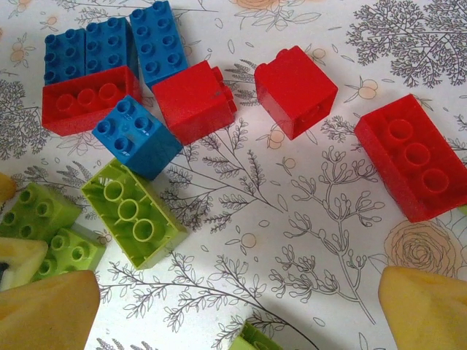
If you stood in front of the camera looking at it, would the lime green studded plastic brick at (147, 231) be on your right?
Yes
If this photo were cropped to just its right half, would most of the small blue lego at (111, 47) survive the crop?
No
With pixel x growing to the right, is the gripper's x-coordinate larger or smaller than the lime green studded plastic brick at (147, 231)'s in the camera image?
Larger
